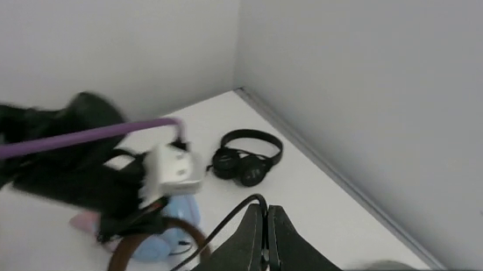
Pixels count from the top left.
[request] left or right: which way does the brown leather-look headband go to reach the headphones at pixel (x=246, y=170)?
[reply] right
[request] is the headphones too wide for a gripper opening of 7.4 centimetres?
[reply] yes
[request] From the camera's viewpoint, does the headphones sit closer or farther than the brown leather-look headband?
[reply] farther
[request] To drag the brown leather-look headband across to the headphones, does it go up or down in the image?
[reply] up
